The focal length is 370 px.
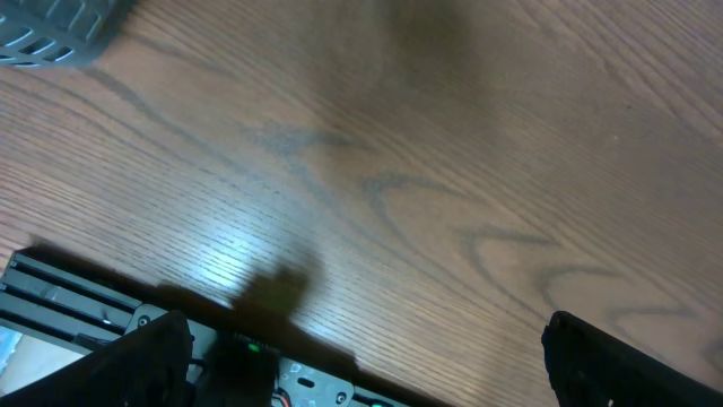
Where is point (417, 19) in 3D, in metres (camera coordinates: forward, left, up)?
(0.343, -0.050, 0.173)

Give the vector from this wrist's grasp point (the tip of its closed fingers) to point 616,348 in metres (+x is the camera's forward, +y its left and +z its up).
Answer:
(-0.024, -0.051, 0.005)

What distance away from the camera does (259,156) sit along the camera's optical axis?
33.1cm

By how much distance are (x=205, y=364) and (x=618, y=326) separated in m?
0.430

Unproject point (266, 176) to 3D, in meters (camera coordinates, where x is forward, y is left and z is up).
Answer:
(0.334, 0.089, 0.025)

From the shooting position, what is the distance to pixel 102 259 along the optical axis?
12.52 inches

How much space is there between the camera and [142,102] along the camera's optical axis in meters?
0.313

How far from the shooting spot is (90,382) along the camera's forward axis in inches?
2.47

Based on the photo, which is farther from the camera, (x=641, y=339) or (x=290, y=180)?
(x=641, y=339)

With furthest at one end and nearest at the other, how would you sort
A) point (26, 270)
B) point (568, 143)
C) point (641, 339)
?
1. point (641, 339)
2. point (568, 143)
3. point (26, 270)

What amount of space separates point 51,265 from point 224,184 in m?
0.150

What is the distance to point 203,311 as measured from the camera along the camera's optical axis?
33.5 cm

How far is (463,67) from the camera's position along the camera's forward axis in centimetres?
35.4

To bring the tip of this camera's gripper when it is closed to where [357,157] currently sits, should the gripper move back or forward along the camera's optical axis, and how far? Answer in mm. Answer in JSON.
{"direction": "forward", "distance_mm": 250}

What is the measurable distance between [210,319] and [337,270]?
12.4cm

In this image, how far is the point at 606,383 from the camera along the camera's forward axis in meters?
0.072

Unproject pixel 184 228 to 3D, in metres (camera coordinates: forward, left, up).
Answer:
(0.326, 0.160, -0.022)

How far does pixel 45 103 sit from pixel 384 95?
288mm

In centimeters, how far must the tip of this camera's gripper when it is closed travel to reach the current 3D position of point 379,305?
27.3

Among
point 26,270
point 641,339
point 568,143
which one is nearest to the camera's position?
point 26,270

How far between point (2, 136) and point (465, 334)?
17.79 inches

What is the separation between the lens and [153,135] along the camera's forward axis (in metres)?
0.316

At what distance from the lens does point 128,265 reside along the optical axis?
32.2 centimetres

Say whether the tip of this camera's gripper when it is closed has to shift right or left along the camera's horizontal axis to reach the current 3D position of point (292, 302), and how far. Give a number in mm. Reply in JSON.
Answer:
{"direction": "left", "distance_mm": 67}

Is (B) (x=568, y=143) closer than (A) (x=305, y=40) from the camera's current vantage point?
No

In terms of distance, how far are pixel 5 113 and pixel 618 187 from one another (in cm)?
57.8

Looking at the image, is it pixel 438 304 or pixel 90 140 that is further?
pixel 438 304
